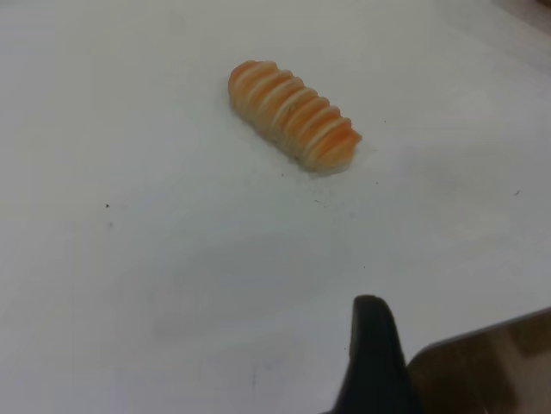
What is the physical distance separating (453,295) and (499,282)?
36 millimetres

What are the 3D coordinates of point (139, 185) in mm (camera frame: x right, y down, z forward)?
(-119, -23, 441)

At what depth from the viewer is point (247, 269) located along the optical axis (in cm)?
40.0

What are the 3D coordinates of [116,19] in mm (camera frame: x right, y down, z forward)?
(-163, -192, 527)

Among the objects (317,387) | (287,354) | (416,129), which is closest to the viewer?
(317,387)

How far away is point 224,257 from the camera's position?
407 millimetres

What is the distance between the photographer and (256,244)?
0.412 meters

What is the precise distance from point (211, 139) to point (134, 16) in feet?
0.549

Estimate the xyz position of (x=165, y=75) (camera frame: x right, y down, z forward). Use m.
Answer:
(-0.108, -0.128, 0.493)

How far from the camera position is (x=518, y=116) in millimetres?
468

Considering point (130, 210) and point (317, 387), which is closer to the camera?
point (317, 387)

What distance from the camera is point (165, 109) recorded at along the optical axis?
1.562 feet

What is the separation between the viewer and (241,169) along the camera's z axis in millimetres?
447

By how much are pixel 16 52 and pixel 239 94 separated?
0.772ft

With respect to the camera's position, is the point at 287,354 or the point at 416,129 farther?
the point at 416,129

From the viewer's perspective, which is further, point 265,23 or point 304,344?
point 265,23

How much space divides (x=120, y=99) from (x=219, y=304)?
21.9 cm

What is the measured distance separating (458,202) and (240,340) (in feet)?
0.668

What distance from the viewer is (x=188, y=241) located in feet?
1.361

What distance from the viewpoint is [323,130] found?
42.2cm

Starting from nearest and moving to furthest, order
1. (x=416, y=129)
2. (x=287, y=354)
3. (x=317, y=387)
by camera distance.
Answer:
(x=317, y=387) < (x=287, y=354) < (x=416, y=129)

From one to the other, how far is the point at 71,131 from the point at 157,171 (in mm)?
90

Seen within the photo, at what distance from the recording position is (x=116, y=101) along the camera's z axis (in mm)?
480
